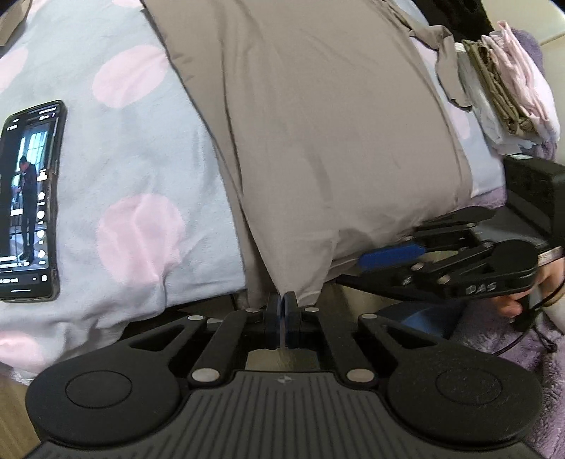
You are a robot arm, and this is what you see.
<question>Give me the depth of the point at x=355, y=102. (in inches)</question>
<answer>10.2 in</answer>
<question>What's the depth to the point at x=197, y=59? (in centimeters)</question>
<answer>18.8 cm</answer>
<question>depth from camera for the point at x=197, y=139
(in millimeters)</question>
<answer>187 mm</answer>
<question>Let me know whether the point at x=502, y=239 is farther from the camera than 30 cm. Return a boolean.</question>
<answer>false</answer>
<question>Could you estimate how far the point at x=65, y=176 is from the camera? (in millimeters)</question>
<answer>146 mm</answer>
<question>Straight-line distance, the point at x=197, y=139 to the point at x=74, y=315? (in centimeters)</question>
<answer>16.5 cm</answer>
